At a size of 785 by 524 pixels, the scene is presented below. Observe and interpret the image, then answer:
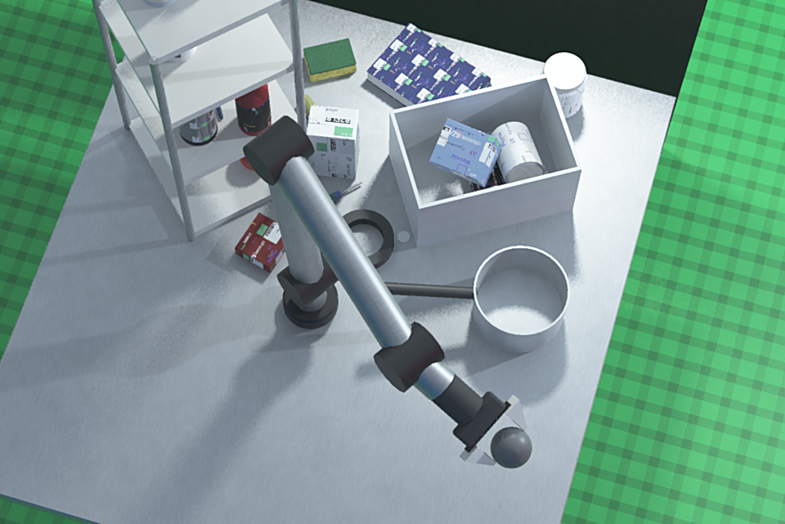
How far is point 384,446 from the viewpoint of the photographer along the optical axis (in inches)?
132.72

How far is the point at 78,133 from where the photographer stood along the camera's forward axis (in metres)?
4.298

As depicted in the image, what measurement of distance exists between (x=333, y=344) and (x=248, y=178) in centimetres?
36.0

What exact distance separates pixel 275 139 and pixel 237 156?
0.390 meters

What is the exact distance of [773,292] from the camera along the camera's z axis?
4.159 metres

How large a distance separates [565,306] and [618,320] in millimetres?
777

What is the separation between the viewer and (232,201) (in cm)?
353.8

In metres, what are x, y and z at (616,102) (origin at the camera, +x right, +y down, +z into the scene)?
(0.427, -0.302, 3.647)

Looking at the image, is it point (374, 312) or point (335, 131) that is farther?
point (335, 131)

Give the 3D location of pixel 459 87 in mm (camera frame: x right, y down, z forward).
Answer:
(126, -329, 3618)

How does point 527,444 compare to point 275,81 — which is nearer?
point 527,444

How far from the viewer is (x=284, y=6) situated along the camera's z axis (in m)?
3.724

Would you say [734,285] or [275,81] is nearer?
[275,81]

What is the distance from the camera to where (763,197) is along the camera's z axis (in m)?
4.250

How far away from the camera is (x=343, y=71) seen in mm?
3652

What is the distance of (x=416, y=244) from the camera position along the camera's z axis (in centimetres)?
352.0

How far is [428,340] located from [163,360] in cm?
66.5

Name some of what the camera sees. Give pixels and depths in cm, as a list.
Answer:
- pot (509, 298): 348.1 cm
- sponge (329, 60): 364.0 cm
